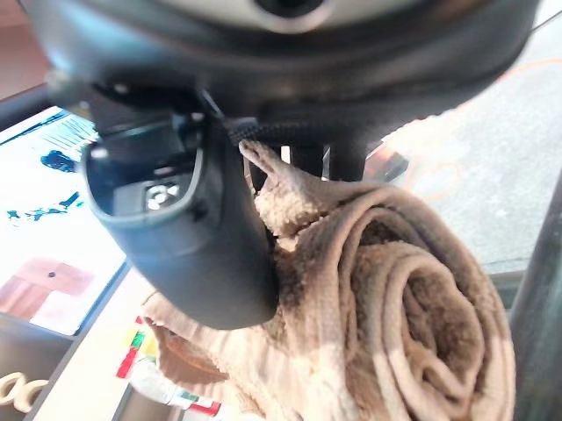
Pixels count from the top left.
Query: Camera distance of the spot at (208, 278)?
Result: about 6.0 cm
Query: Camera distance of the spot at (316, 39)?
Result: about 4.4 cm
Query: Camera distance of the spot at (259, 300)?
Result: about 7.0 cm
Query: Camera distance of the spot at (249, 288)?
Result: about 6.7 cm
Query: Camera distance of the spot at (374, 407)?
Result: about 6.5 cm
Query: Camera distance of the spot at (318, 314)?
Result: about 6.7 cm
